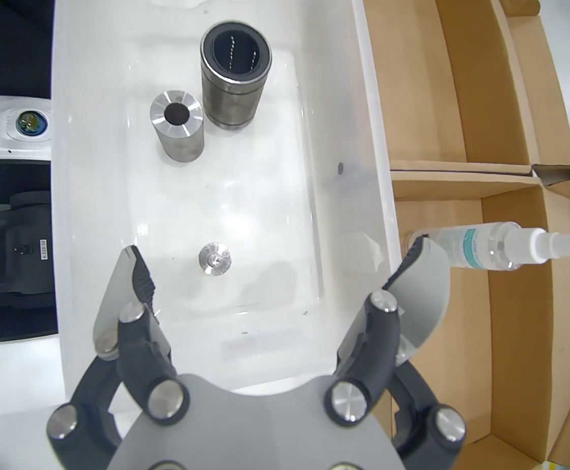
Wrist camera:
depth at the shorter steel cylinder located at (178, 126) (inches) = 7
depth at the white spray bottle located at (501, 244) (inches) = 7
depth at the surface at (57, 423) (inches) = 2
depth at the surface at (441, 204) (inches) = 12
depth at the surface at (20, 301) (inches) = 17
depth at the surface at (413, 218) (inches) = 11
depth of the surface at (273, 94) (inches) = 10
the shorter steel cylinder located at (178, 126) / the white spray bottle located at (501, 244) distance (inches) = 10
